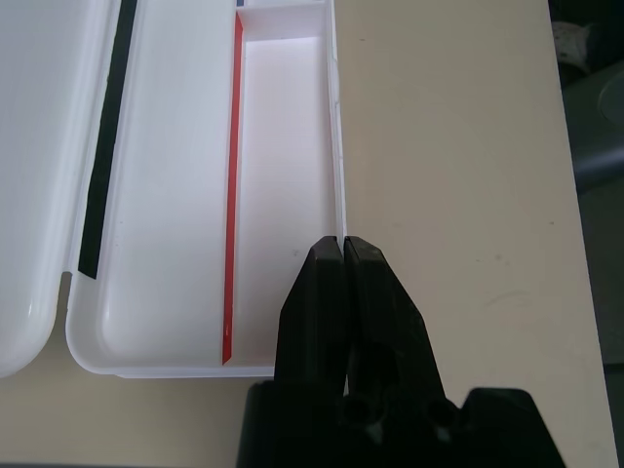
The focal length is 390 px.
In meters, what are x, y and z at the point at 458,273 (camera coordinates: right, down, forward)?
(0.053, 0.014, 0.139)

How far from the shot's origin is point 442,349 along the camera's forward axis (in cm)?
13.1

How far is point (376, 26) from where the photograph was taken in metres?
0.18

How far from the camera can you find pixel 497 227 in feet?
0.47

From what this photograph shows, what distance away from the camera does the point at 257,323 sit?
0.13 metres

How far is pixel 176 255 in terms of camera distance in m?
0.13

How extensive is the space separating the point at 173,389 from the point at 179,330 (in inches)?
0.91

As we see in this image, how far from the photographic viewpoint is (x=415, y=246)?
0.14 m

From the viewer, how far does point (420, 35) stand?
0.17m

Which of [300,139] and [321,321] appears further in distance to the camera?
[300,139]

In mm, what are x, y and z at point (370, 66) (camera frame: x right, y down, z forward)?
(26, -75, 170)

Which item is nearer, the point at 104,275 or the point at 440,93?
the point at 104,275

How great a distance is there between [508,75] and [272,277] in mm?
131

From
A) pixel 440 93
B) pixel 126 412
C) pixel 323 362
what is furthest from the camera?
pixel 440 93

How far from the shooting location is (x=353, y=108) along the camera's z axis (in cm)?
16.3

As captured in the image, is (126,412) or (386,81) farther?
(386,81)

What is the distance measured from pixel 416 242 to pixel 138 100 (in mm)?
123

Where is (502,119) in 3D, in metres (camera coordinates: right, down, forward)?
(0.078, -0.048, 0.156)

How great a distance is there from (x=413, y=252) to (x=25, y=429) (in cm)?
15.2

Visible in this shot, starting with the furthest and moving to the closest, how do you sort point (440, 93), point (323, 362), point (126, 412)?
1. point (440, 93)
2. point (126, 412)
3. point (323, 362)

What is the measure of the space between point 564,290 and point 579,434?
46 mm

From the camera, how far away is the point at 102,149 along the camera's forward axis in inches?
5.81

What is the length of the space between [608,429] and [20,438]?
19.4 cm
